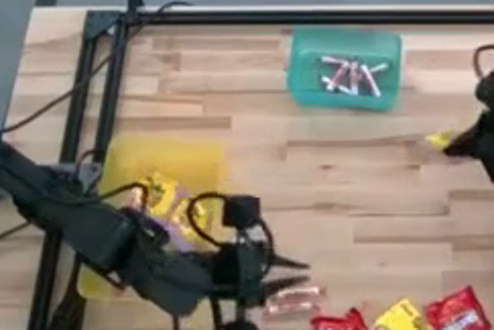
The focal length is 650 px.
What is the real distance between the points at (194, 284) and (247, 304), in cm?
11.7
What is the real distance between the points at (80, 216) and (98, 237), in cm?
3.0
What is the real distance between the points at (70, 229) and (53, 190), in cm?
4.6
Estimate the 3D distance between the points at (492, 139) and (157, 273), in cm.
44.4
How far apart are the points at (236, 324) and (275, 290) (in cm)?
6.3
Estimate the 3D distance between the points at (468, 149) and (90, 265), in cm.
51.8
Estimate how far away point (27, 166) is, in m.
0.69
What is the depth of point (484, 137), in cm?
85.0
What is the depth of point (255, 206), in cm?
79.3
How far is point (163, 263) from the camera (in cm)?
67.0
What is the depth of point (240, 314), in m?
0.79
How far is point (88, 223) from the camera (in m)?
0.71
